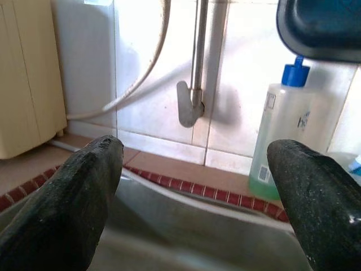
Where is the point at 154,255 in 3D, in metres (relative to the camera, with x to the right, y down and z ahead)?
(-0.047, 0.225, 0.410)

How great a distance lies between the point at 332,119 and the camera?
0.35m

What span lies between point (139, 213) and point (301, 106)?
1.034 feet

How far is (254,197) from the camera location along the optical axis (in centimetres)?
36.4

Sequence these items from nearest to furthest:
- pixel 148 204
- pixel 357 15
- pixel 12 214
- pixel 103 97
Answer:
pixel 357 15 < pixel 12 214 < pixel 148 204 < pixel 103 97

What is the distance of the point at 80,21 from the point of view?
422mm

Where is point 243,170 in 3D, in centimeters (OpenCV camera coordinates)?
(11.8, 7.2, 41.9)

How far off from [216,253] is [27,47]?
0.46 m

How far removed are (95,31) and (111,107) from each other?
0.14 meters

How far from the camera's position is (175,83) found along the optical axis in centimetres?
40.4

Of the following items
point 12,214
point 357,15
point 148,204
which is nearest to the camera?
point 357,15

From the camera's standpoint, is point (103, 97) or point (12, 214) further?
point (103, 97)

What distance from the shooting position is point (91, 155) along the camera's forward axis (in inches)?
2.96

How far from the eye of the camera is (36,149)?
44.0 cm

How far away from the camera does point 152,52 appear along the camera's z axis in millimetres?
400

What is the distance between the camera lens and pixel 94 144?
8.5 cm

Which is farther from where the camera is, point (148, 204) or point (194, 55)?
point (148, 204)

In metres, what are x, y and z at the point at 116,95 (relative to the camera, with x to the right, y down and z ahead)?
(-0.127, -0.073, 0.450)

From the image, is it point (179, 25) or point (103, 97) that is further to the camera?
point (103, 97)

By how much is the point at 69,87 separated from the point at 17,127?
0.14 m

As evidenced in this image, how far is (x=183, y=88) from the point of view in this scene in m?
0.33

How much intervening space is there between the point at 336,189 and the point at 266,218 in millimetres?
298

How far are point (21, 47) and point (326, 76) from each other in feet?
1.53
